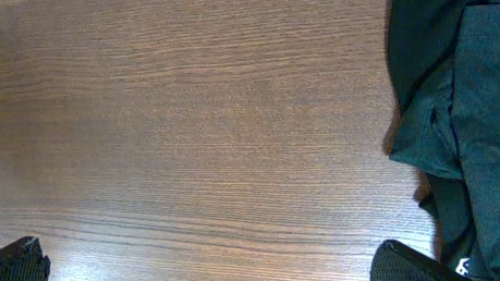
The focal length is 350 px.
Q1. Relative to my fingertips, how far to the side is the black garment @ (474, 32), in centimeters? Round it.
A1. right by 20 centimeters

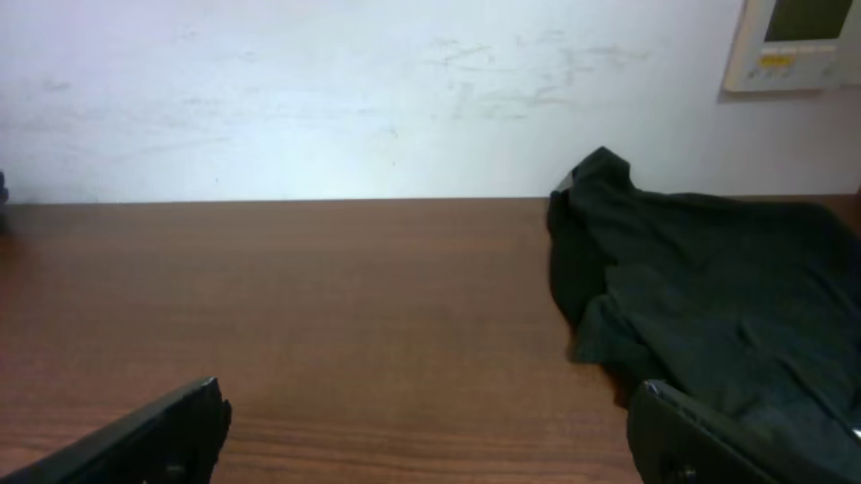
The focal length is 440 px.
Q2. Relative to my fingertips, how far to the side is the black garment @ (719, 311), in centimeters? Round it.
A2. right by 22 centimeters

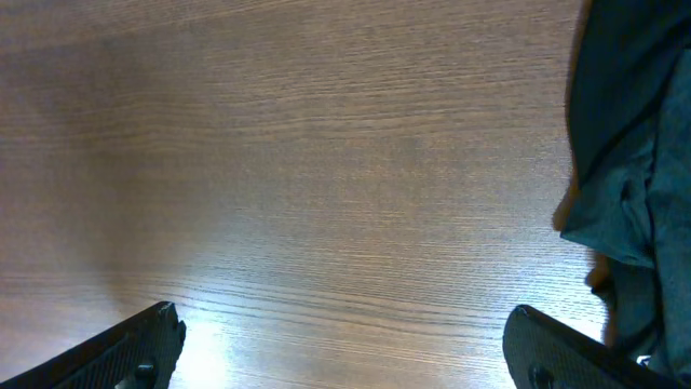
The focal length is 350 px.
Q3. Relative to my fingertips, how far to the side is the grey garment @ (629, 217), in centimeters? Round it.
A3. right by 18 centimeters

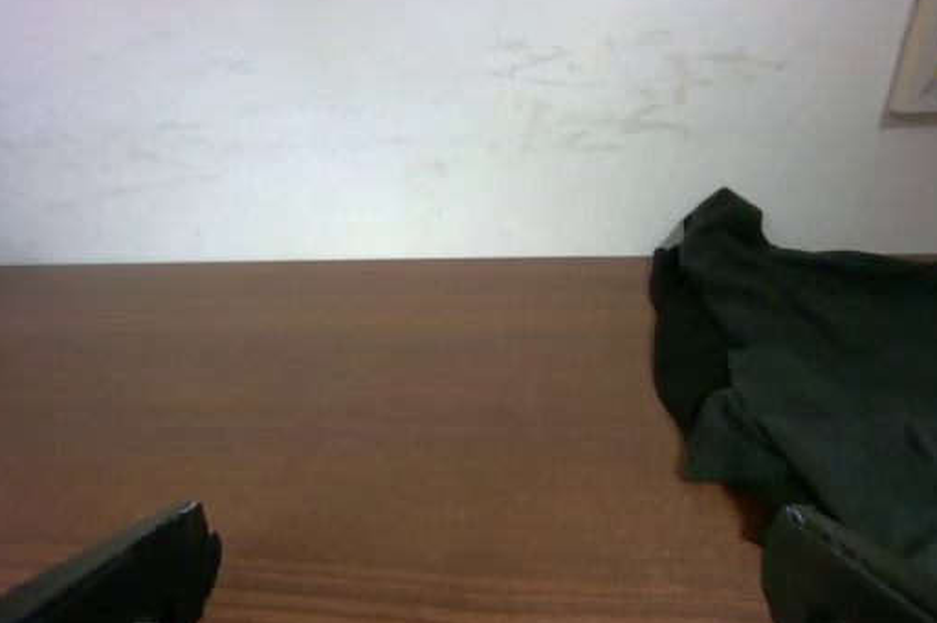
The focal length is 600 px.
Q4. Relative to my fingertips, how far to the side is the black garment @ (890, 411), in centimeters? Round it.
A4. right by 23 centimeters

